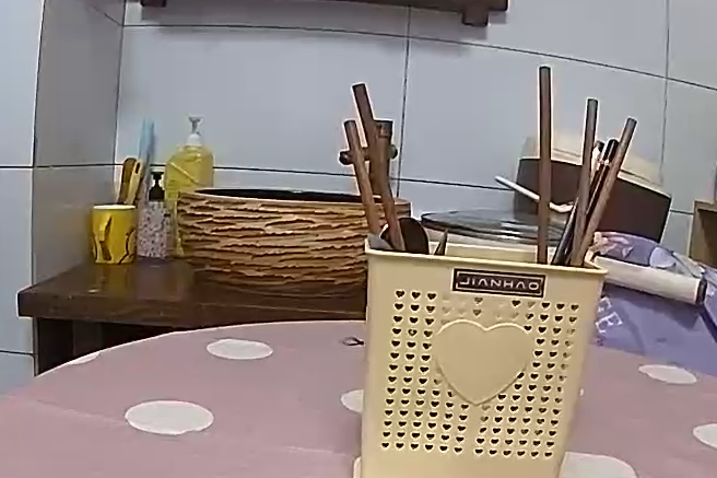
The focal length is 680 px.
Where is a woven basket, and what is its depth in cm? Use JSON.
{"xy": [273, 240], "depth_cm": 94.9}
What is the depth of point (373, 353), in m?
0.386
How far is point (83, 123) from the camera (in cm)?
115.2
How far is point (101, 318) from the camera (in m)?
0.937
